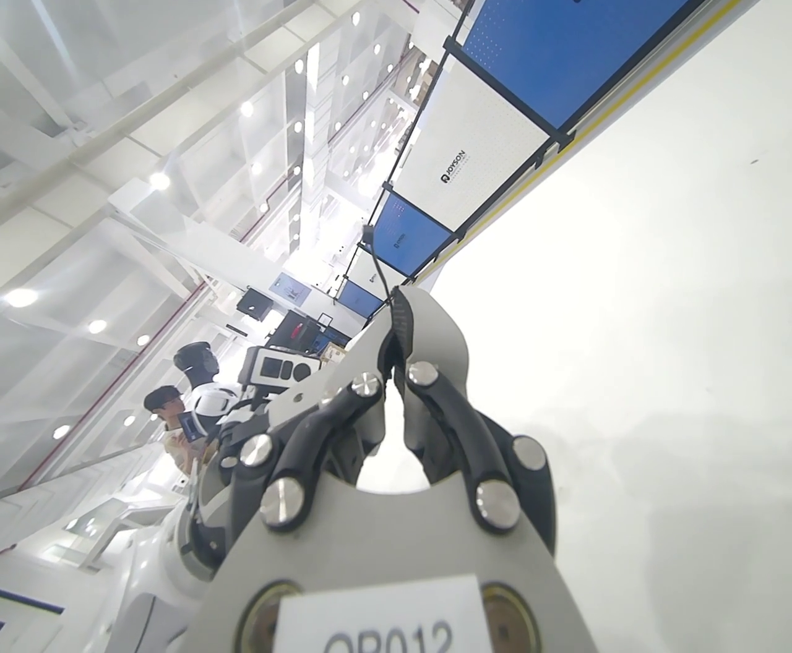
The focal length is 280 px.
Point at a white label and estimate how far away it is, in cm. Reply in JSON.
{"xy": [377, 618], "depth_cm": 4.5}
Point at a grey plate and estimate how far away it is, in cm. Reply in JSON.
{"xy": [384, 550], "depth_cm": 5.4}
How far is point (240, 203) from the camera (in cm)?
449.6
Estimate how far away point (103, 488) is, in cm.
411.4
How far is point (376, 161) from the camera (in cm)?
565.7
